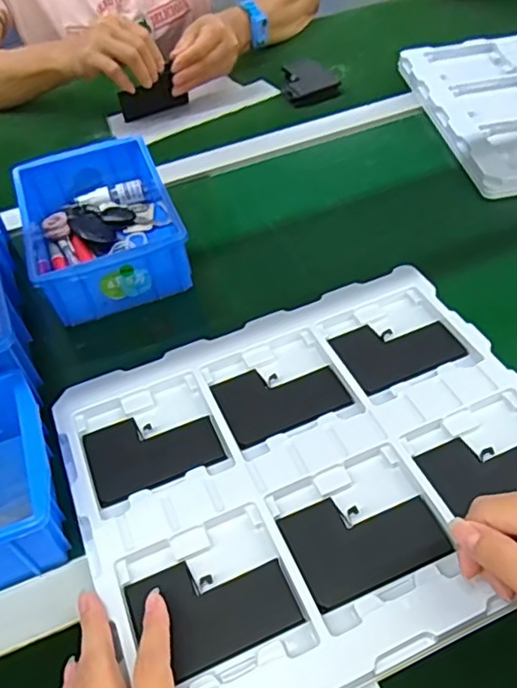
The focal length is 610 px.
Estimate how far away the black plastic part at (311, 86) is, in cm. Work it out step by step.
Edge pixels: (282, 88), (340, 88)
Real size ≈ 7.5 cm
Apparent size = 340 − 282 = 58 px
Distance = focal length × real size ÷ apparent size = 610 × 7.5 ÷ 58 = 78.9 cm
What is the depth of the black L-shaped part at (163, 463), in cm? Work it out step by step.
Edge pixels: (90, 474), (213, 425)
Real size ≈ 9.3 cm
Apparent size = √((213 − 90)² + (474 − 425)²) = 132 px
Distance = focal length × real size ÷ apparent size = 610 × 9.3 ÷ 132 = 43.0 cm
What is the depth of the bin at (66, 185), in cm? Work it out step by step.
Edge pixels: (70, 150), (121, 312)
Real size ≈ 16.3 cm
Apparent size = √((121 − 70)² + (312 − 150)²) = 170 px
Distance = focal length × real size ÷ apparent size = 610 × 16.3 ÷ 170 = 58.5 cm
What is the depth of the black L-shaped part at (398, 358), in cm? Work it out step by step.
Edge pixels: (348, 370), (447, 328)
Real size ≈ 8.3 cm
Apparent size = √((447 − 348)² + (370 − 328)²) = 108 px
Distance = focal length × real size ÷ apparent size = 610 × 8.3 ÷ 108 = 46.9 cm
